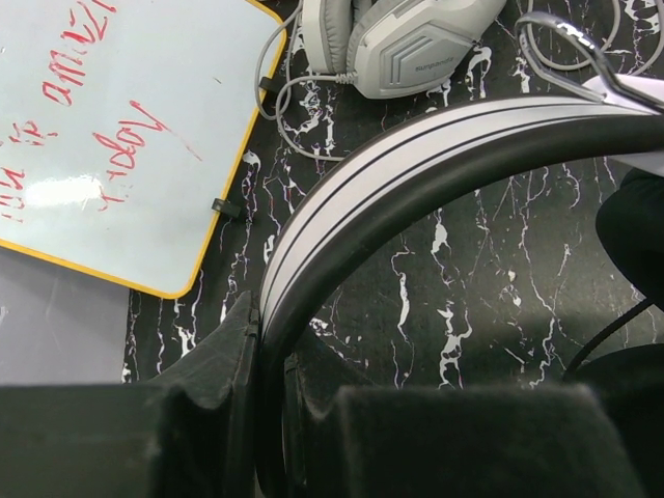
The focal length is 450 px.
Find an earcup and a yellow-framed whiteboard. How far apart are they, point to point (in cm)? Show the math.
Earcup: at (329, 46), depth ~ 42.3 cm
Yellow-framed whiteboard: at (79, 156), depth ~ 44.8 cm
Difference across the image ~ 26.7 cm
Depth difference = 44.8 - 42.3 = 2.5 cm
Distance = sqrt(difference across the image**2 + depth difference**2) = sqrt(26.7**2 + 2.5**2) = 26.8 cm
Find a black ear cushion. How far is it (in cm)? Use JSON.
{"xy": [659, 217], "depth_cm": 11.9}
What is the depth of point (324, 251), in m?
0.088
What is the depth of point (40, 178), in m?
0.436
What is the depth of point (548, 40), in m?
0.405
